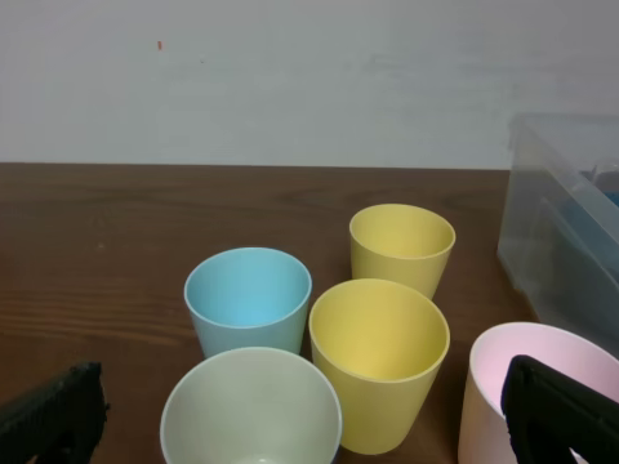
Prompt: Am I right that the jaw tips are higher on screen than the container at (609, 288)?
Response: No.

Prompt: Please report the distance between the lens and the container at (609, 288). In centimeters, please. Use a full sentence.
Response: Looking through the camera, the container at (609, 288) is about 22.0 centimeters away.

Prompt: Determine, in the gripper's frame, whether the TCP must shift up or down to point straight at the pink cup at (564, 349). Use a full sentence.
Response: To aim directly at the pink cup at (564, 349), the end effector must shift, in its own frame, down.

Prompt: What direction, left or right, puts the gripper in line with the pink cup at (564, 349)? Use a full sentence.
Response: To center on the pink cup at (564, 349), the arm must translate right.

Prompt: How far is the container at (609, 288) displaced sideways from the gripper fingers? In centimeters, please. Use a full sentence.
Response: The lateral move that lines the hand up with the container at (609, 288) is 16.7 centimeters right.

